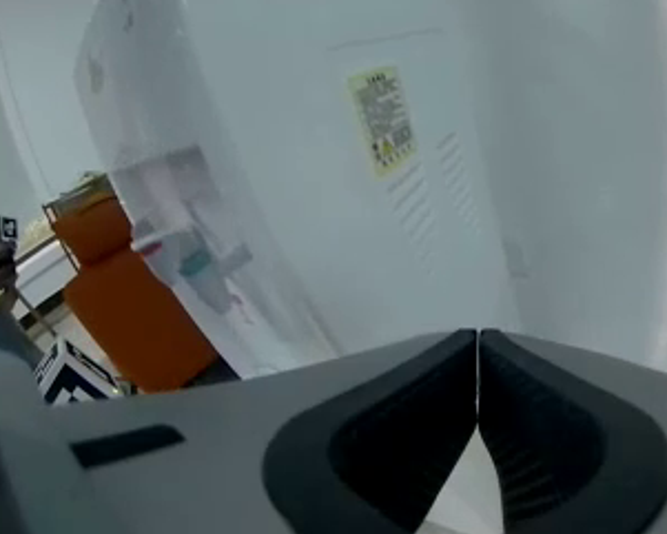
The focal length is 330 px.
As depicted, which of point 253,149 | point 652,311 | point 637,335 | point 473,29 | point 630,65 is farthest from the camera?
point 637,335

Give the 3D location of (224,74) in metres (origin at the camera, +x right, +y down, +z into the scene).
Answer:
(-0.055, -0.082, 0.145)

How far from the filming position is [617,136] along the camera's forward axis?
0.805ft

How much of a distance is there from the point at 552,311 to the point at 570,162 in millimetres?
287

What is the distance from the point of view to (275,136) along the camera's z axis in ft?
0.556

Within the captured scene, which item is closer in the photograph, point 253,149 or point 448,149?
point 253,149

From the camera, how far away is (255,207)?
170mm

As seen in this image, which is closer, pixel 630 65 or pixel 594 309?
pixel 630 65

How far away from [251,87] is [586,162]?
1.159 feet

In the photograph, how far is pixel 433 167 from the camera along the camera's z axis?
11.03 inches

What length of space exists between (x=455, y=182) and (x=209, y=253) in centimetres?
22.5

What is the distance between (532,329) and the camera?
55.1cm

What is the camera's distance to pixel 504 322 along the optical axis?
451 mm

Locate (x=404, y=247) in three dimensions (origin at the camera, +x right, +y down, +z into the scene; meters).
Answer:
(0.053, -0.014, 0.258)

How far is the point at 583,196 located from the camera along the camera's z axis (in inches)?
12.61

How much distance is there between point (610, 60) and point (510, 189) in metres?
0.216

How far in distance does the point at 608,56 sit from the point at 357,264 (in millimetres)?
309

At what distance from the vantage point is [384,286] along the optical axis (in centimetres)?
24.5

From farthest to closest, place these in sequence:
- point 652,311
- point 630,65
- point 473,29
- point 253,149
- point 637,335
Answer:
point 637,335
point 652,311
point 473,29
point 630,65
point 253,149

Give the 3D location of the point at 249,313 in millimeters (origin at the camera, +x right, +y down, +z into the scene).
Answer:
(-87, 48, 381)

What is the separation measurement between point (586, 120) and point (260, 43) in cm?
32.9

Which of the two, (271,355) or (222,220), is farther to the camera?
(271,355)

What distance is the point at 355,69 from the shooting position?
19.7 centimetres
